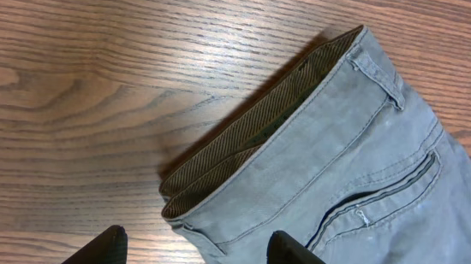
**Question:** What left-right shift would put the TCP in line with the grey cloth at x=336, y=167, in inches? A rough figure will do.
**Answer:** Right by 4 inches

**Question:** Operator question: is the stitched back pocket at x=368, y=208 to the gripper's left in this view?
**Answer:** No

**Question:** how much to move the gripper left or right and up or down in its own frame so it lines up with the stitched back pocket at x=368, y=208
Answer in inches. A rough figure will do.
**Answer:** Right by 6 inches / down by 3 inches

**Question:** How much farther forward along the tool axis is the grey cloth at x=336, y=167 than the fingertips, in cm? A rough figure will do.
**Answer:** About 11 centimeters

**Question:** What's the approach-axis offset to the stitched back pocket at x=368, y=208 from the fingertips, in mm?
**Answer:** About 116 millimeters

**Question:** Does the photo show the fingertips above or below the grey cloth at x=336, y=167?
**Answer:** Below

